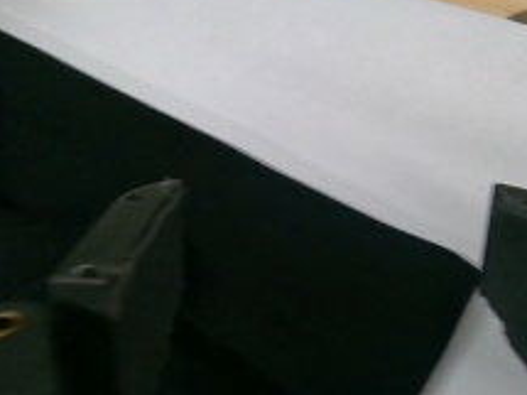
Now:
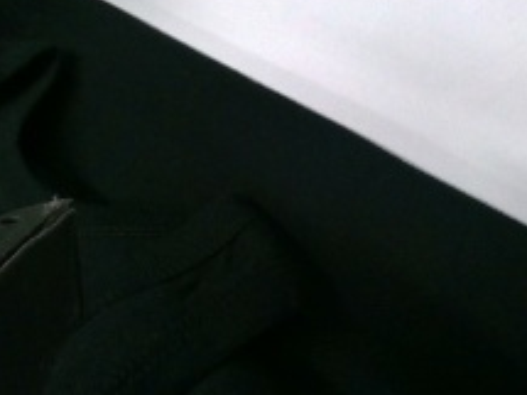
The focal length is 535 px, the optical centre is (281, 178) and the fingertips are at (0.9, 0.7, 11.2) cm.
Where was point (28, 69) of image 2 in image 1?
out of view
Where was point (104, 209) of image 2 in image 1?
[21, 213]
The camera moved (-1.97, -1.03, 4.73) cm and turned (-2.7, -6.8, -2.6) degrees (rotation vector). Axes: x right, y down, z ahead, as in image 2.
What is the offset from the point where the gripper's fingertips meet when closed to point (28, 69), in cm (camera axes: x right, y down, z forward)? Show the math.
Same point in image 1: out of view, so can't triangulate
Estimated depth ~ 24.1 cm
Right of the camera = (x - centre x) * depth / focal length = (28 - 281) * 24.1 / 535 = -11.4 cm
Down from the camera = (y - centre y) * depth / focal length = (69 - 178) * 24.1 / 535 = -4.9 cm
From the fingertips = (right, down, depth) - fingertips = (-11.4, -4.9, 24.1) - (0.9, 0.7, 11.2) = (-12.3, -5.6, 12.9) cm
Between the fingers? no
